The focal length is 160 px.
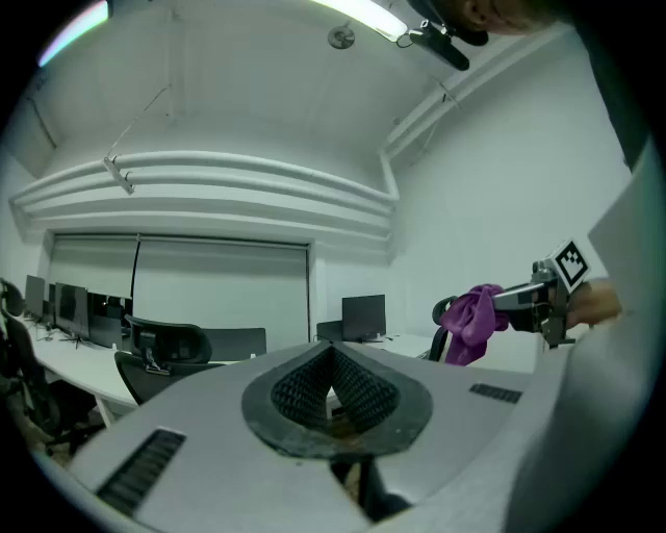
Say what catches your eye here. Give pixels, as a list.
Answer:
- cloth (474, 319)

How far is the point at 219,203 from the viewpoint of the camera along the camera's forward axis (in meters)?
1.133

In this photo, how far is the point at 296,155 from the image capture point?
156.0cm

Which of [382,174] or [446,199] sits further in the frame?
[382,174]

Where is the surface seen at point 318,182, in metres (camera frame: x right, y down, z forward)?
(-0.088, -0.596, 1.056)

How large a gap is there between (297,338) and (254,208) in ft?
4.274

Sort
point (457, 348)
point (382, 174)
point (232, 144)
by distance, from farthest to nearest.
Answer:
point (382, 174) > point (232, 144) > point (457, 348)

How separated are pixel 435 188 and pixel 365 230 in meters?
0.951

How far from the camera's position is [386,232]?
198.9cm

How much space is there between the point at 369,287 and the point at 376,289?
96 mm

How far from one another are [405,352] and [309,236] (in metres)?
1.316

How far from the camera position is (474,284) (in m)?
1.096

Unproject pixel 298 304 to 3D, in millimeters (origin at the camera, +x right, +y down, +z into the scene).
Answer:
(-332, 399, 1529)

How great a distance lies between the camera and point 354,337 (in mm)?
1250

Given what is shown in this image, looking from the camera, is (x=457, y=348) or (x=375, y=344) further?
(x=375, y=344)

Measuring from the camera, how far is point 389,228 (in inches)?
75.37

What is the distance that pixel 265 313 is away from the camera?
1.376 m

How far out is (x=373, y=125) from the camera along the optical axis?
5.464 ft
